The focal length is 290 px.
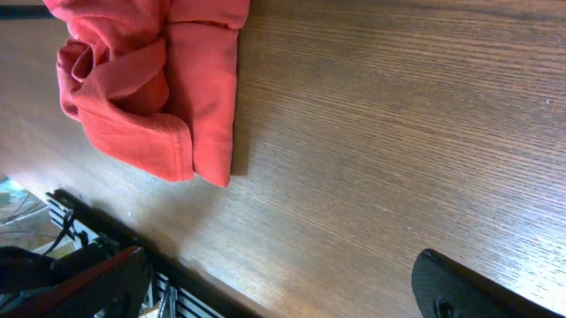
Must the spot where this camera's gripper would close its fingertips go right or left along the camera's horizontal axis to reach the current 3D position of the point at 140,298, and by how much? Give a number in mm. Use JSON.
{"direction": "left", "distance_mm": 45}

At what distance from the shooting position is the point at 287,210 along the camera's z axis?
25.8 cm

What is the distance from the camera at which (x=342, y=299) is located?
0.254m

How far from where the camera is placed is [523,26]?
0.147 meters

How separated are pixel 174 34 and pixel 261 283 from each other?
0.830ft

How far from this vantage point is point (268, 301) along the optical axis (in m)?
0.306

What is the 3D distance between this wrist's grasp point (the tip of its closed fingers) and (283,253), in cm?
19.0

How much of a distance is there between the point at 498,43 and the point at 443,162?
7.3 centimetres

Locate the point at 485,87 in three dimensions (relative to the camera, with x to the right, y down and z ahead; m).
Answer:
(0.116, -0.040, 0.161)

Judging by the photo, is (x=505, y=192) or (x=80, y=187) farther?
(x=80, y=187)

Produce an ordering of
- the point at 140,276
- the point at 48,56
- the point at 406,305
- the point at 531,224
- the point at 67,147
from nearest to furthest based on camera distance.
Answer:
1. the point at 140,276
2. the point at 531,224
3. the point at 406,305
4. the point at 48,56
5. the point at 67,147

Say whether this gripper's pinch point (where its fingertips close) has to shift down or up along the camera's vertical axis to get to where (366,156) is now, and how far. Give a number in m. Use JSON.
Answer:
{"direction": "up", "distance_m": 0.036}

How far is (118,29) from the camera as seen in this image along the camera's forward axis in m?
0.223

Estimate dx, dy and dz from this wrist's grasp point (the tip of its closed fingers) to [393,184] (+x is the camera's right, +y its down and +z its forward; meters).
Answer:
(0.081, -0.016, 0.108)

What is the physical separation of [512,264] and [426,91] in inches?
4.77

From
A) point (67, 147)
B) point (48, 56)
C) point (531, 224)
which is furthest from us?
point (67, 147)

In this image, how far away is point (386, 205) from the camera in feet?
0.690

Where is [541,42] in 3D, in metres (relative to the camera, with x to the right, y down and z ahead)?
(0.133, -0.059, 0.145)

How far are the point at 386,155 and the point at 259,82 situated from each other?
0.116m

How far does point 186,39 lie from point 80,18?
8.5 cm

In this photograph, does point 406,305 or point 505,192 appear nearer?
point 505,192

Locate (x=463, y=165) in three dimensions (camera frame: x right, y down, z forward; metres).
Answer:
(0.114, 0.005, 0.177)

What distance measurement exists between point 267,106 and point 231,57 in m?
0.048

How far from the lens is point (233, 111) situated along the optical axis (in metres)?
0.251

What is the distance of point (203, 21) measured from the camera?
220 mm

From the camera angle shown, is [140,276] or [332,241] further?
[332,241]

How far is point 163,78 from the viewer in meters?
0.248
